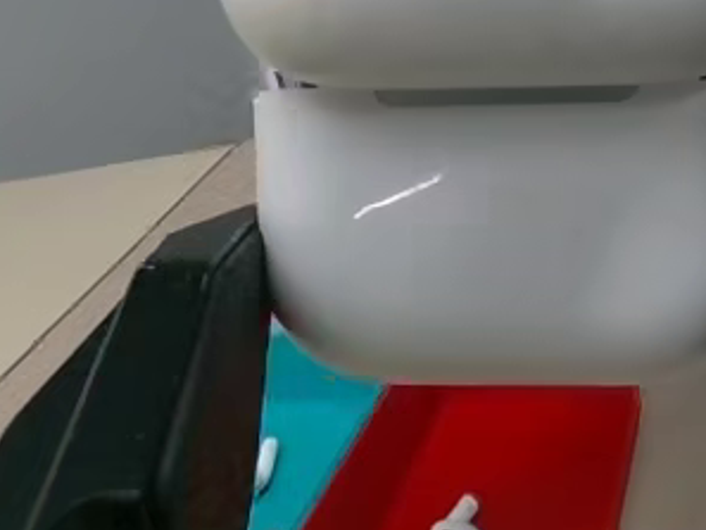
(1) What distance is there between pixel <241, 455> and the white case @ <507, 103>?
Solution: about 4.0 cm
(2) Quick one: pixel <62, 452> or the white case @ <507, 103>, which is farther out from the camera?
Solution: the white case @ <507, 103>
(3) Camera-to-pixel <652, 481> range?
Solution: about 27.8 cm
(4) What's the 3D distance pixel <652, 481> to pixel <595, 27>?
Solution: about 22.8 cm
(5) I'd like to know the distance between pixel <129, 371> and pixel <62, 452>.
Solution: about 0.7 cm
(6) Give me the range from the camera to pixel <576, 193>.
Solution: about 8.6 cm
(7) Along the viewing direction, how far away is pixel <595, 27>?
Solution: about 7.7 cm
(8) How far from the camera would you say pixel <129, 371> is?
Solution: about 7.0 cm
